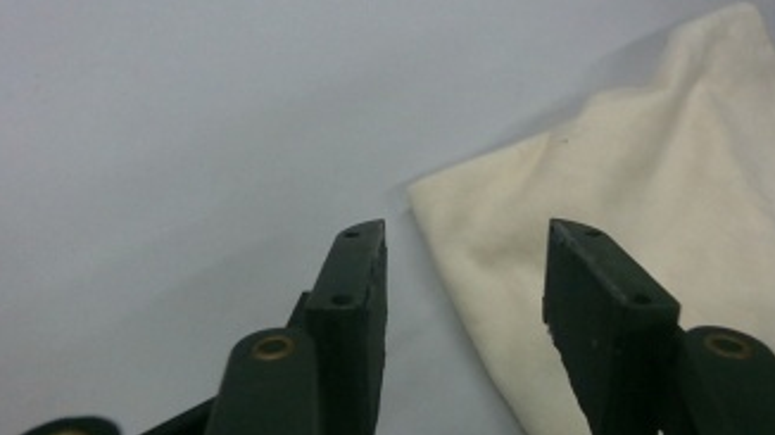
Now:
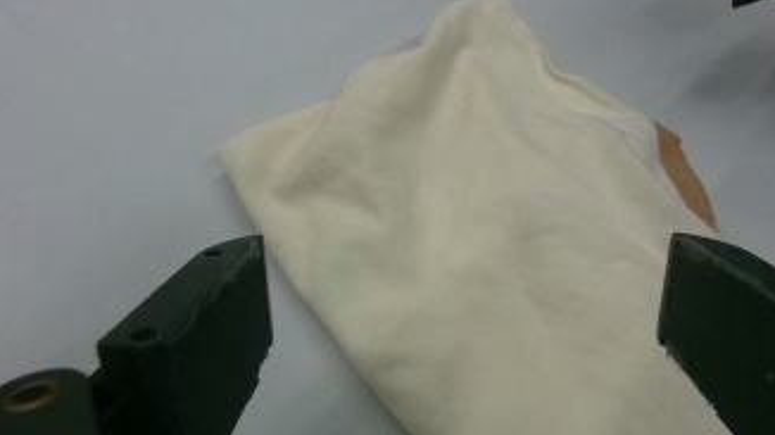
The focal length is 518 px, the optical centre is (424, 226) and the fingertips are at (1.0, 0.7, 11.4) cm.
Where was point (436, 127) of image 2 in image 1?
[660, 183]
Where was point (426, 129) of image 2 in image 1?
[649, 187]
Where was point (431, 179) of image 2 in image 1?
[650, 252]
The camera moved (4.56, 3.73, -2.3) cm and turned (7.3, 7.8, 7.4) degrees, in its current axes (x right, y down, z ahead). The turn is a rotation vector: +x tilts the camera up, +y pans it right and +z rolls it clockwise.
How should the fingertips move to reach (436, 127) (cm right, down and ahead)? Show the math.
Match in image 1: (660, 183)
Lens distortion: small
Without the rotation = (660, 183) rotated by (-7.3, -7.8, -7.4) degrees = (576, 226)
Parallax in x = 576 - 436 = 140 px
Pixels from centre = 576 - 424 = 152 px
Depth = (focal length · move right - pixels from centre · move ahead) / parallax = (518 · 4.56 - 152 · (-2.3)) / 140 = (2362.08 - (-349.6)) / 140 = 2711.68 / 140 = 19.4 cm
Right of the camera = (x - centre x) · depth / focal length = (436 - 424) · 19.4 / 518 = 0.4 cm
Down from the camera = (y - centre y) · depth / focal length = (127 - 226) · 19.4 / 518 = -3.7 cm
Offset = (right, down, depth) - fingertips = (0.4, -3.7, 19.4) - (1.0, 0.7, 11.4) = (-0.6, -4.4, 8.0) cm
Between the fingers? no
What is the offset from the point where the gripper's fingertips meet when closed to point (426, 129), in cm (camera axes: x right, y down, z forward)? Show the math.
Match in image 1: (649, 187)
Lens distortion: small
Without the rotation = (649, 187) rotated by (-7.3, -7.8, -7.4) degrees = (566, 230)
Parallax in x = 566 - 426 = 140 px
Pixels from centre = 566 - 424 = 142 px
Depth = (focal length · move right - pixels from centre · move ahead) / parallax = (518 · 4.56 - 142 · (-2.3)) / 140 = (2362.08 - (-326.6)) / 140 = 2688.68 / 140 = 19.2 cm
Right of the camera = (x - centre x) · depth / focal length = (426 - 424) · 19.2 / 518 = 0.1 cm
Down from the camera = (y - centre y) · depth / focal length = (129 - 226) · 19.2 / 518 = -3.6 cm
Offset = (right, down, depth) - fingertips = (0.1, -3.6, 19.2) - (1.0, 0.7, 11.4) = (-0.9, -4.3, 7.8) cm
Between the fingers? no
